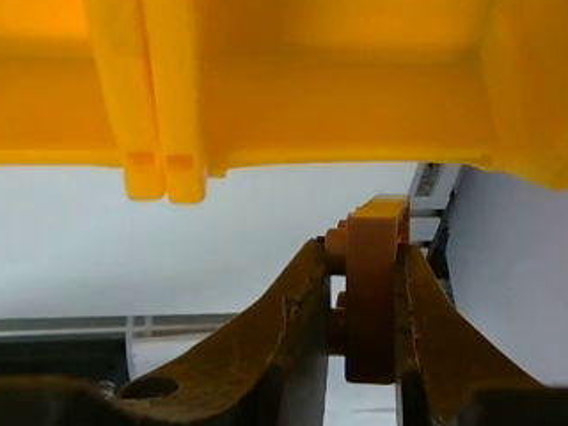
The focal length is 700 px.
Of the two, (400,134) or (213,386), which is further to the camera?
(400,134)

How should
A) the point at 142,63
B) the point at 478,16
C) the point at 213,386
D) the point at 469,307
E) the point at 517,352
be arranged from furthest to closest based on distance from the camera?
the point at 469,307 → the point at 517,352 → the point at 478,16 → the point at 142,63 → the point at 213,386

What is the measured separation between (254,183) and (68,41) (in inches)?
4.11

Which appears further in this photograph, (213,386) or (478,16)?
(478,16)

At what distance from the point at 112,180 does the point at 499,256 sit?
0.597ft

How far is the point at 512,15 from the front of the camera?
8.57 inches

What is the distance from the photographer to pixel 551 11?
0.623 ft

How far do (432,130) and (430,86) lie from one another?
0.019 metres

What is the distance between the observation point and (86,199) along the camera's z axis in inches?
12.57

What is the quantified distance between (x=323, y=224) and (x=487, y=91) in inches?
4.95

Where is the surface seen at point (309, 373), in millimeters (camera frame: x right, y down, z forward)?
(4, 23, 101)

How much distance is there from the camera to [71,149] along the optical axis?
229 millimetres

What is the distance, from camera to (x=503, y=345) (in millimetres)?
333

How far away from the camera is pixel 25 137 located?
9.04 inches

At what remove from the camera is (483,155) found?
0.238 meters

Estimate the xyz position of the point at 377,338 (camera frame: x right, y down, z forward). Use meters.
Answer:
(0.017, 0.022, 0.124)

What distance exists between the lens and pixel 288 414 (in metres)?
0.082

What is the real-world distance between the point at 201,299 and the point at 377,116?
0.190m

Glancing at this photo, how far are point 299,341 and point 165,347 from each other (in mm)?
330

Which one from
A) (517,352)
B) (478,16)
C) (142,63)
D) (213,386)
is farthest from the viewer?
(517,352)

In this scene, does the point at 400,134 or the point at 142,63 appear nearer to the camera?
the point at 142,63

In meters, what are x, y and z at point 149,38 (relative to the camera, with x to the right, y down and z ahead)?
(-0.028, -0.037, 0.150)

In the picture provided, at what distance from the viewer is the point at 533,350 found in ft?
0.970
